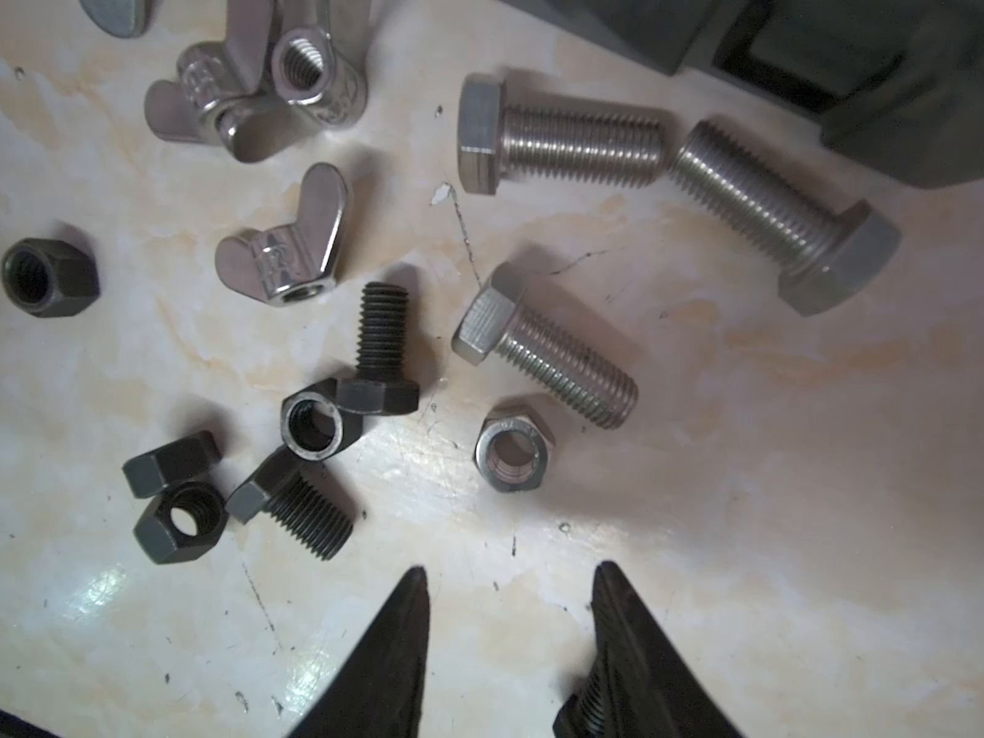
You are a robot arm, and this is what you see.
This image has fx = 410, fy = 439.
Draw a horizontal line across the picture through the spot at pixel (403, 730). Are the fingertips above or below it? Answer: above
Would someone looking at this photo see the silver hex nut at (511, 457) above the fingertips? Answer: yes
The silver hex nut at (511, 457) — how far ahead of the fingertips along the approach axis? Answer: 1.5 inches
